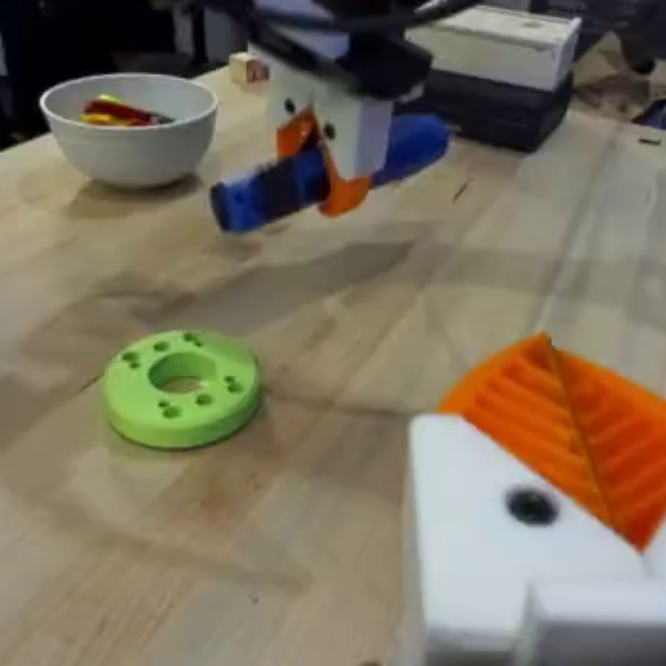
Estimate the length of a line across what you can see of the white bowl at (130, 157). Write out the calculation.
Actual span ≈ 13.1 cm
Edges: (52, 130), (212, 130)
Apparent span = 212 − 52 = 160 px
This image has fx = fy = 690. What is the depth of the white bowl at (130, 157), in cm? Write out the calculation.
Distance = focal length × actual span / apparent span = 690 × 13.1 / 160 = 56.5 cm
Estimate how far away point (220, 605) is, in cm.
30.8
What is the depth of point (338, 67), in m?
0.388
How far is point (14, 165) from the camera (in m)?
0.659
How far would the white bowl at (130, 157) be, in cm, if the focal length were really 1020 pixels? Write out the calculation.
Distance = focal length × actual span / apparent span = 1020 × 13.1 / 160 = 83.5 cm
